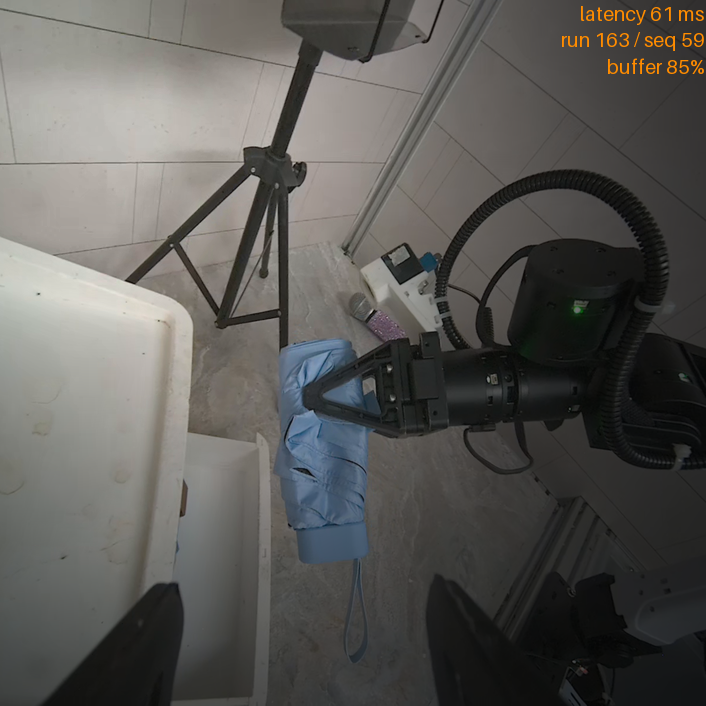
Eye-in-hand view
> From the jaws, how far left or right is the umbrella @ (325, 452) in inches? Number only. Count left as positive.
-0.5
